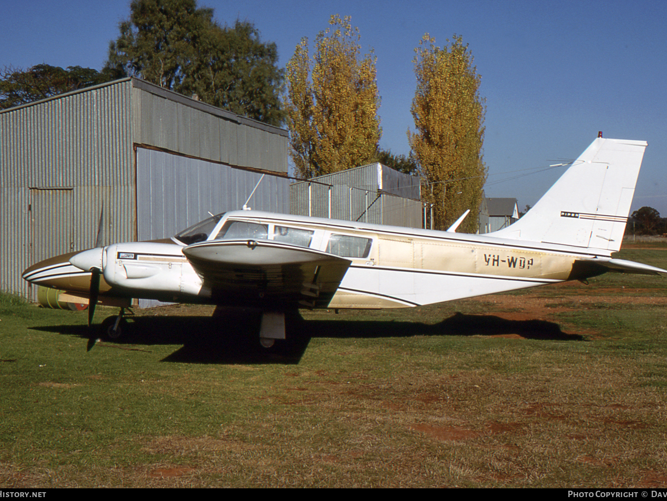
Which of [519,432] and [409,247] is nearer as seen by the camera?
[519,432]

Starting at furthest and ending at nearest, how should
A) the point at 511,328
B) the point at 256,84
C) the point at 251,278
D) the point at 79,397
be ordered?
the point at 256,84, the point at 511,328, the point at 251,278, the point at 79,397

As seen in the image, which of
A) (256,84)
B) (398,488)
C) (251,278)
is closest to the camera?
(398,488)

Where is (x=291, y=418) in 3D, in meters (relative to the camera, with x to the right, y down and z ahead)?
(-0.44, 1.75, 5.50)

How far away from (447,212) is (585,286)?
1673 centimetres

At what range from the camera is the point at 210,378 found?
23.4 ft

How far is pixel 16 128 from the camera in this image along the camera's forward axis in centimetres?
1438

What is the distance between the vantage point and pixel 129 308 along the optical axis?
32.0ft

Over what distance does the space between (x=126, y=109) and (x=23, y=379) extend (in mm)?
8583

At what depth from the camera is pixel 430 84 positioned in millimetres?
35397

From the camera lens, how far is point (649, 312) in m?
12.8

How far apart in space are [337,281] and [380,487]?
4.55 metres

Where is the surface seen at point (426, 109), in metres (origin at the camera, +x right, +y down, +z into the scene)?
(6.33, -9.58, 35.56)

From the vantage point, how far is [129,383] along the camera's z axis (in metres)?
6.70

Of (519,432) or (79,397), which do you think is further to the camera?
(79,397)

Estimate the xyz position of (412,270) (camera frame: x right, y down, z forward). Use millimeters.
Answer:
(1419, 362, 9347)

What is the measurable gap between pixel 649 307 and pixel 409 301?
26.8ft

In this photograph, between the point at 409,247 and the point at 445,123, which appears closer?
the point at 409,247

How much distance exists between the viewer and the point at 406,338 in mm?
10074

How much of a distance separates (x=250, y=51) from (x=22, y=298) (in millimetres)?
33107

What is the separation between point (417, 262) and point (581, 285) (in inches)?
552

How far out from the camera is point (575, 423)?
5.26m

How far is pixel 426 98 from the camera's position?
35.6 meters
